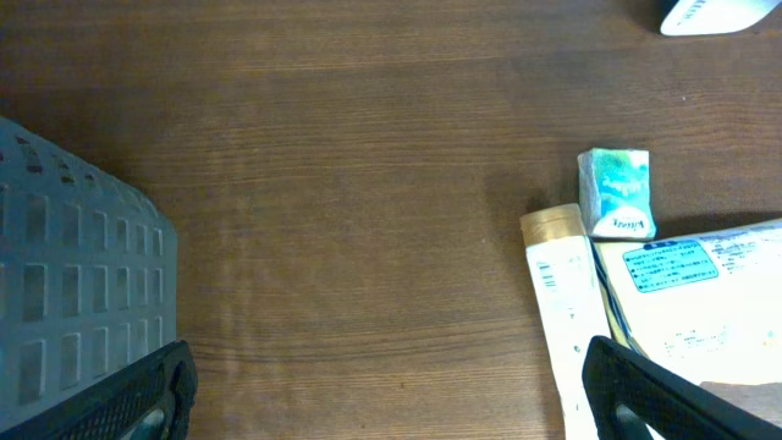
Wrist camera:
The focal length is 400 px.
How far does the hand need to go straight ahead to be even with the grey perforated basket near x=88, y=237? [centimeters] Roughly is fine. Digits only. 12
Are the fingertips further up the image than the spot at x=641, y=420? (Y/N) Y
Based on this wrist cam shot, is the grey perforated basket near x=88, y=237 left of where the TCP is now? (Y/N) Y
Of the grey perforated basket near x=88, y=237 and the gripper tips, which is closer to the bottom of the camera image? the gripper tips
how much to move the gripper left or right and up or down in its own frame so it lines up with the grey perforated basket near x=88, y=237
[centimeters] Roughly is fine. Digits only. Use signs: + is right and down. -17, 3
